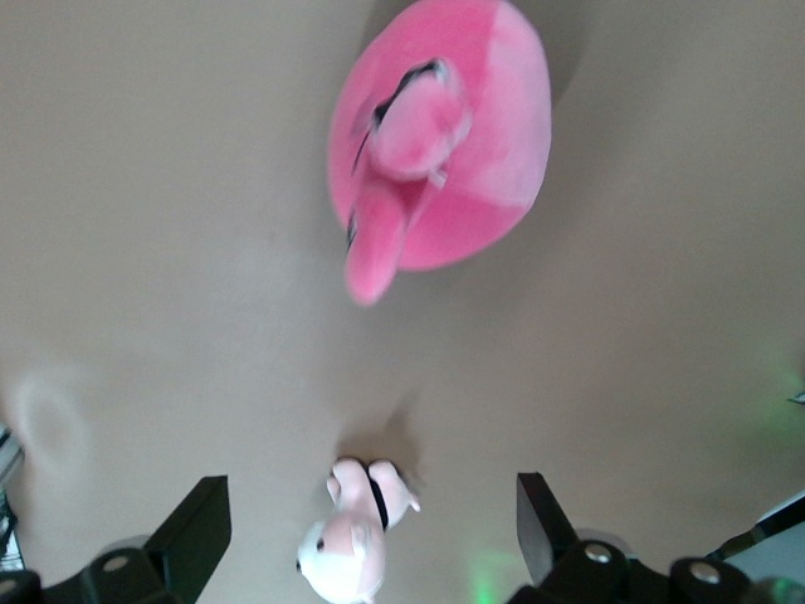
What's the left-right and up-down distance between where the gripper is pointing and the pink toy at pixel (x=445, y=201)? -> 0.036m to the right, 0.105m up
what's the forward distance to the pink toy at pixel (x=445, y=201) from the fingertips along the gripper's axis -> 0.133m
